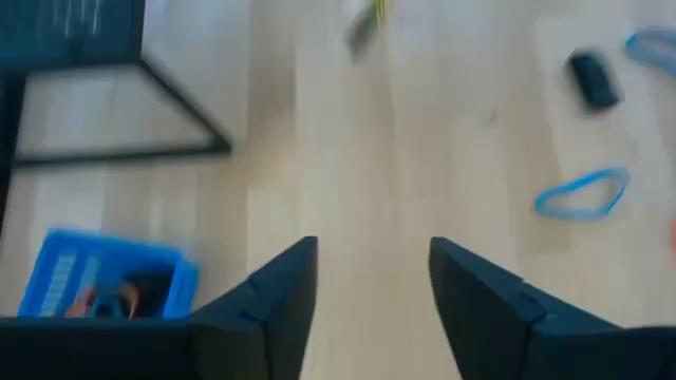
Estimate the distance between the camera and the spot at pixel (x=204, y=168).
About 0.325 metres.
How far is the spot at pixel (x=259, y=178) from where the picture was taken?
About 0.318 metres.
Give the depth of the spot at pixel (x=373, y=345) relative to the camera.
About 0.281 metres.
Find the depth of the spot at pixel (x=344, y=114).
About 0.326 metres.
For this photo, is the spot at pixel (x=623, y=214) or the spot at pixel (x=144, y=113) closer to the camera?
The spot at pixel (x=623, y=214).
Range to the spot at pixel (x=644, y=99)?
About 0.308 metres.
